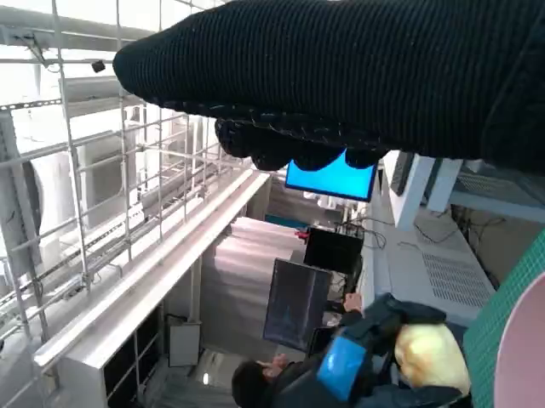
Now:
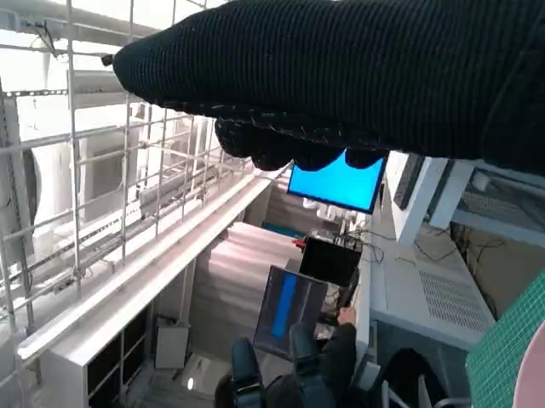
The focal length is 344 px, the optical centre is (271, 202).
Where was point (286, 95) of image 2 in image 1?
on the gripper
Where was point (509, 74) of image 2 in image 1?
on the gripper
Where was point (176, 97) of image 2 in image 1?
on the gripper
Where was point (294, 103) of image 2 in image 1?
on the gripper
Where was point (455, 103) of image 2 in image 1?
on the gripper
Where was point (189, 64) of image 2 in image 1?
on the gripper
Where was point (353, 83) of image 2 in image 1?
on the gripper
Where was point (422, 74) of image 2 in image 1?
on the gripper
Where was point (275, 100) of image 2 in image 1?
on the gripper
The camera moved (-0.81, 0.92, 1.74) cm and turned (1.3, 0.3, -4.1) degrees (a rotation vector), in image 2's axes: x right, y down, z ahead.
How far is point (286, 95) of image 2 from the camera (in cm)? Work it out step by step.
Same point in image 1: it moves with the camera, so can't triangulate
Depth by eye ≈ 6.3 cm
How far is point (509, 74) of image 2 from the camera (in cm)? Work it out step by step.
Same point in image 1: it moves with the camera, so can't triangulate
Depth by eye ≈ 5.0 cm
